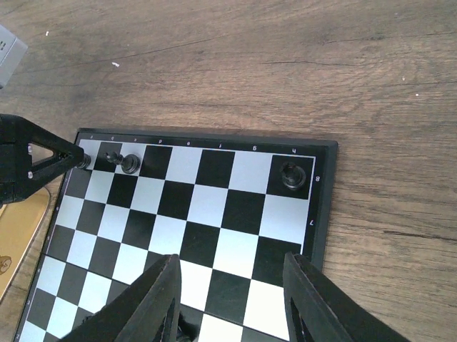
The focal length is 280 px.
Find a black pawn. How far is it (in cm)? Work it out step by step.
Pixel: (129, 163)
Endpoints: (112, 152), (137, 169)
Size in the image = √((137 − 112)² + (169 − 152)²) = 30 px
Physical size ≈ 2.8 cm
Depth = focal length × physical size ÷ size in the image = 280 × 2.8 ÷ 30 = 26.1 cm
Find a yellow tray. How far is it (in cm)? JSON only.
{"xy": [21, 217], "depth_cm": 30.5}
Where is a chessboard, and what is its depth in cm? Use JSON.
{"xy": [229, 203], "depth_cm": 22.2}
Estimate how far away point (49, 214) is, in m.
0.325
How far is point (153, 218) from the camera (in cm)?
24.6
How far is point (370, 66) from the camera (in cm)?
22.3
